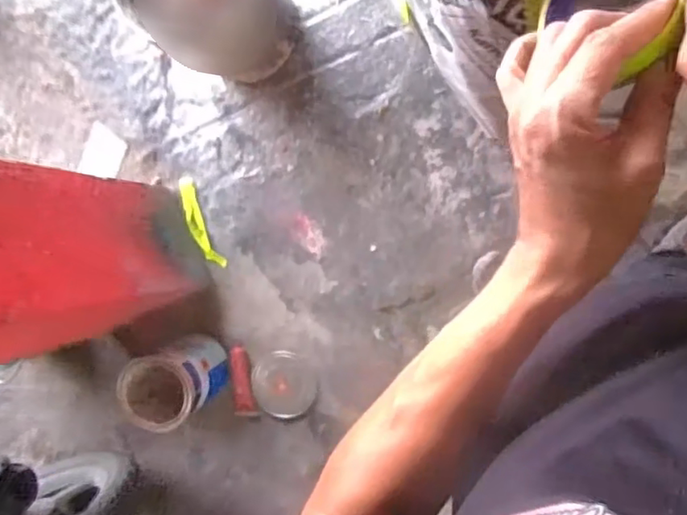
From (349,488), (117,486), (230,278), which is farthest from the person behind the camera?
(230,278)

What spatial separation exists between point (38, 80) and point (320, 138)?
708 millimetres

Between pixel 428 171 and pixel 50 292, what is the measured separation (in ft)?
2.506

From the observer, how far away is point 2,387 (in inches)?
59.30

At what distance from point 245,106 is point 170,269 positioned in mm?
412

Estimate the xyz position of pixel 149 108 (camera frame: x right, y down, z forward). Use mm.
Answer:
(-449, -347, 1468)

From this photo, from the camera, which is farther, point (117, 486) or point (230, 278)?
point (230, 278)

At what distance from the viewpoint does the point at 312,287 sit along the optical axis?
1.392 meters

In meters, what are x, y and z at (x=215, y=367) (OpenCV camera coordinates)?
(-0.278, 0.242, 1.342)

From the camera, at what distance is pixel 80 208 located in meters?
1.082

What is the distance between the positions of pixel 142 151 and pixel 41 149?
268 millimetres

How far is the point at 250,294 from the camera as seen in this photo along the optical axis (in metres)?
1.420

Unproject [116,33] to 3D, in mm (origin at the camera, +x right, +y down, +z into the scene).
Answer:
(-526, -523, 1485)

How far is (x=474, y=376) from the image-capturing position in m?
0.343

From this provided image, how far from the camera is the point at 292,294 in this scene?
1406mm

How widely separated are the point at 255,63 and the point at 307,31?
138mm

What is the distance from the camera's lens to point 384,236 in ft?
4.406

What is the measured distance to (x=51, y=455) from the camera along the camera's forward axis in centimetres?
155.0

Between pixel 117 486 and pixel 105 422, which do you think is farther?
pixel 105 422

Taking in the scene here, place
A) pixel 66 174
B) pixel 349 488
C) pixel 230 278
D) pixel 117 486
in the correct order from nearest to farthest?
pixel 349 488
pixel 66 174
pixel 117 486
pixel 230 278

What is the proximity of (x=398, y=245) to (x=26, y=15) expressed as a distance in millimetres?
1028

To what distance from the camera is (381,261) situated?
1352 millimetres

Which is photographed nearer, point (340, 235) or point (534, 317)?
point (534, 317)
